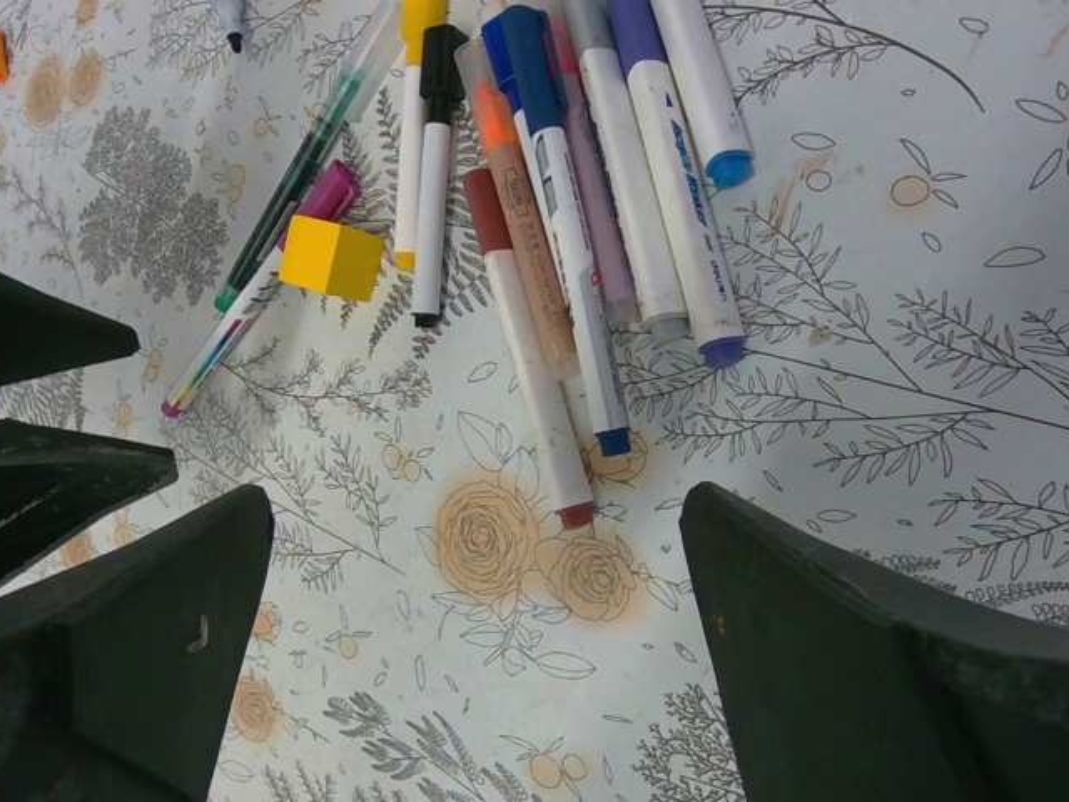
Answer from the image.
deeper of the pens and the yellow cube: yellow cube
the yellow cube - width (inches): 1.4
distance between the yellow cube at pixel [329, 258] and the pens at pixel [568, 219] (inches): 3.5
